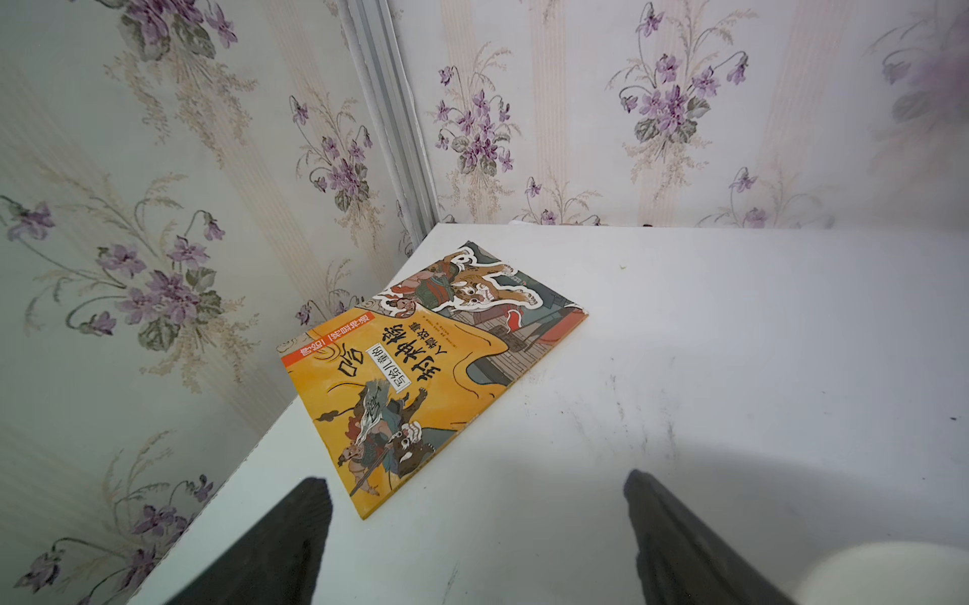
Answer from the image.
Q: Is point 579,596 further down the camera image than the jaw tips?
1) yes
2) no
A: 1
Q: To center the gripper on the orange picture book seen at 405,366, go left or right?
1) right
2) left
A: 2
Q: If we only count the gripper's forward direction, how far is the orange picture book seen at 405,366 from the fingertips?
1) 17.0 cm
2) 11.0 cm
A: 1
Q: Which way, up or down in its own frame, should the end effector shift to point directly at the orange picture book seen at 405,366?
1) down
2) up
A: 1
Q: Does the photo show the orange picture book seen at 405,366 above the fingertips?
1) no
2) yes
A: 2
